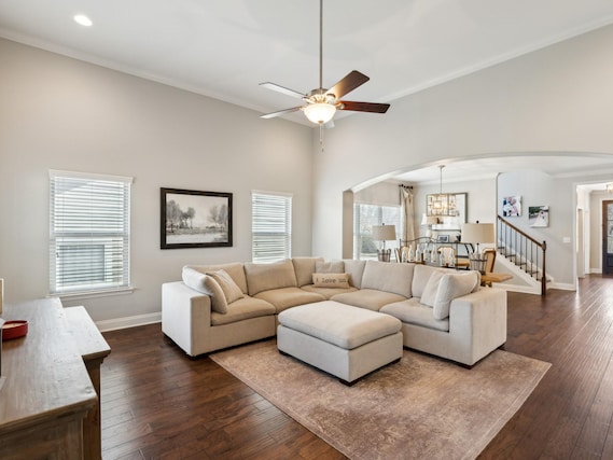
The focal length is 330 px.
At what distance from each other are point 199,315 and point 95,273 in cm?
185

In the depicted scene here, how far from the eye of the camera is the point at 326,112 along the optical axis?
292 cm

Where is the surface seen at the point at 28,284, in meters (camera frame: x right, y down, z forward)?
(-3.27, 0.65, 3.94)

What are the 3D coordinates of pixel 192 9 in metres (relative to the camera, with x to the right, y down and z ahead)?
(-1.14, -2.21, 3.33)

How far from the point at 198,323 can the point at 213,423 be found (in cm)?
132

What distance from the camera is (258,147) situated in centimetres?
595

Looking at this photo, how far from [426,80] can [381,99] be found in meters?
0.82

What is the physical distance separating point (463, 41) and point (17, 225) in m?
5.55

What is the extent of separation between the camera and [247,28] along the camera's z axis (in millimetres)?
3628

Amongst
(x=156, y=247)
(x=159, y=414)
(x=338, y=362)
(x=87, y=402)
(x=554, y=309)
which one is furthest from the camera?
(x=554, y=309)

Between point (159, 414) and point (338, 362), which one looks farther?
point (338, 362)

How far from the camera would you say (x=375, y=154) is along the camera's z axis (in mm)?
5612

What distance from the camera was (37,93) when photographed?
13.0 feet

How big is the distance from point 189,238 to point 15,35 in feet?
10.1

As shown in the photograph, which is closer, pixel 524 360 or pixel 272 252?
pixel 524 360

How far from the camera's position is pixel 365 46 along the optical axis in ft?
12.9

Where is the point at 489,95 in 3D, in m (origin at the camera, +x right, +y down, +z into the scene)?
(2.36, -1.73, 4.25)

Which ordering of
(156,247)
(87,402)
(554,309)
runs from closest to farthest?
(87,402), (156,247), (554,309)

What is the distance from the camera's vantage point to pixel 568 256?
7754 mm

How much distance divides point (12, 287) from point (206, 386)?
2.74 meters

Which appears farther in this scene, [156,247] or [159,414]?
[156,247]

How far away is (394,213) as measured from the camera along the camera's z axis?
32.2 ft

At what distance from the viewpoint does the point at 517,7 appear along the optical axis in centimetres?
320
